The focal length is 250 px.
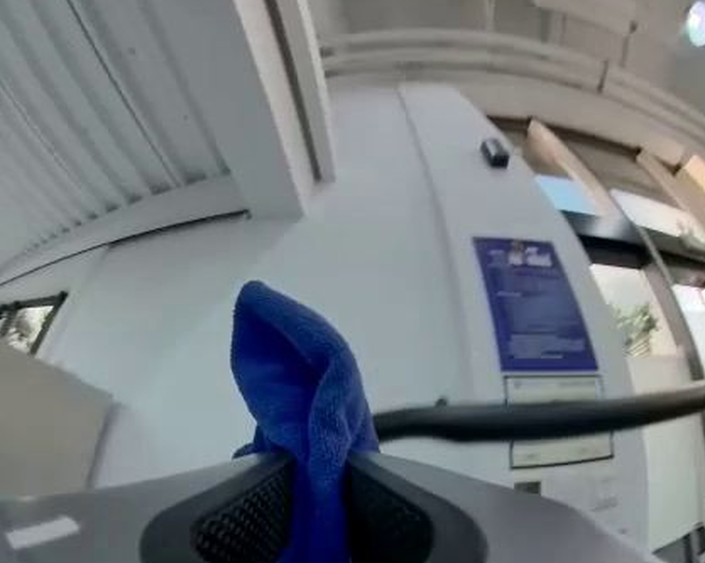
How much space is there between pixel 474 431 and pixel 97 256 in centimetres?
202.4

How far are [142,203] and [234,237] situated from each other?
2.581 ft

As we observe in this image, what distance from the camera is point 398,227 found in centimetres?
92.9

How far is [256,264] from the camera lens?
89.1 centimetres

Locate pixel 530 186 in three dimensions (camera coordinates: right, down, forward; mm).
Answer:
(771, -432, 1017)

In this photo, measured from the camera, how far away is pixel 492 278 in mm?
723

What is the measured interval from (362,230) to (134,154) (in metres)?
1.272

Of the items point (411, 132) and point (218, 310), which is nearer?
point (218, 310)

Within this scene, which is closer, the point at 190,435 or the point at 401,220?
the point at 190,435

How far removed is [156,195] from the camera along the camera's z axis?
122.5cm

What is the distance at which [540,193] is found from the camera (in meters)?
0.984

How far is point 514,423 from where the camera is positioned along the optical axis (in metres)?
0.118

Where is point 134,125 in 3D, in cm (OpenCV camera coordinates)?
(-100.4, -80.5, 91.7)

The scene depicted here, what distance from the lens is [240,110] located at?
2.365 feet

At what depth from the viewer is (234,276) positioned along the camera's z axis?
869mm

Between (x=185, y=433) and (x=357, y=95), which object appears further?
(x=357, y=95)

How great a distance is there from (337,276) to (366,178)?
0.589 m
